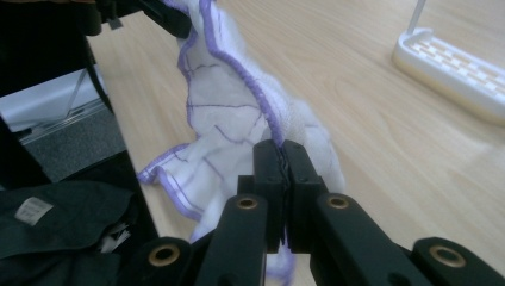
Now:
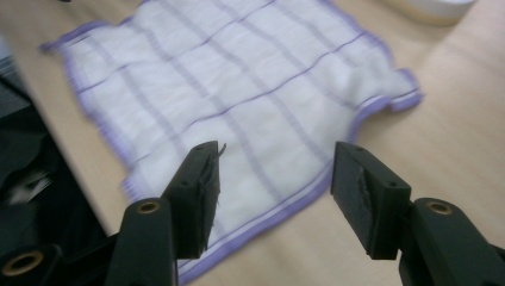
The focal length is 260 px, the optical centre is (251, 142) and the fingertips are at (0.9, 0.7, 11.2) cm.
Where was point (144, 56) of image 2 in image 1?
[219, 145]
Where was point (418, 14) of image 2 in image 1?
[487, 115]
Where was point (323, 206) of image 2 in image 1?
out of view
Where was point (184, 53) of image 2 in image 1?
[250, 131]
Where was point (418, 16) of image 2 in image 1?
[487, 116]
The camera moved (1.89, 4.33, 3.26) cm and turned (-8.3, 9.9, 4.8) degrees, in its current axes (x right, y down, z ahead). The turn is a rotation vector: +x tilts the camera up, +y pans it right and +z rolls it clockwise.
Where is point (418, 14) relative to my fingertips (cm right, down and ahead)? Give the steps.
Same point in image 1: (487, 115)
Lens distortion: small
With the camera's turn undone = (487, 115) rotated by (8.3, -9.9, -4.8) degrees = (417, 66)
Parallax in y = 66 - 14 = 52 px
Pixels from centre = 66 - 142 = -76 px
Depth = (focal length × move down - pixels from centre × move ahead) / parallax = (260 × 4.33 - (-76) × 3.26) / 52 = (1125.8 - (-247.76)) / 52 = 1373.56 / 52 = 26.4 cm
Right of the camera ≈ 17.1 cm
Down from the camera ≈ -13.2 cm
Offset = (right, down, depth) - fingertips = (17.1, -13.2, 26.4) - (0.9, 0.7, 11.2) = (16.2, -13.9, 15.2) cm
Would closing now pinch that exact spot? no
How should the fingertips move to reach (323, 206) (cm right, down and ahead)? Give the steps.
Same point in image 1: out of view, so can't triangulate
Depth ≈ 17.3 cm
Right of the camera = (x - centre x) × depth / focal length = (323 - 251) × 17.3 / 260 = 4.8 cm
Down from the camera = (y - centre y) × depth / focal length = (206 - 142) × 17.3 / 260 = 4.3 cm
Offset = (right, down, depth) - fingertips = (4.8, 4.3, 17.3) - (0.9, 0.7, 11.2) = (3.9, 3.6, 6.1) cm
Would closing now pinch that exact spot? no
